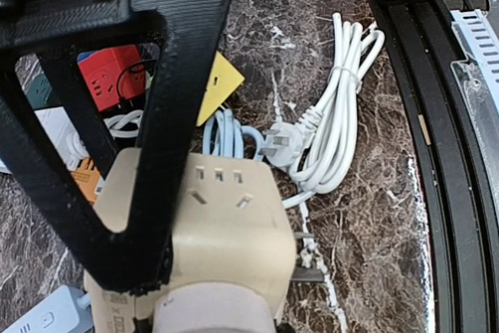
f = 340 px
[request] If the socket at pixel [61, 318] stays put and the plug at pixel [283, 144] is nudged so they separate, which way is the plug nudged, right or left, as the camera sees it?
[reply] right
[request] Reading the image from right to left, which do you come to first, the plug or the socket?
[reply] the plug
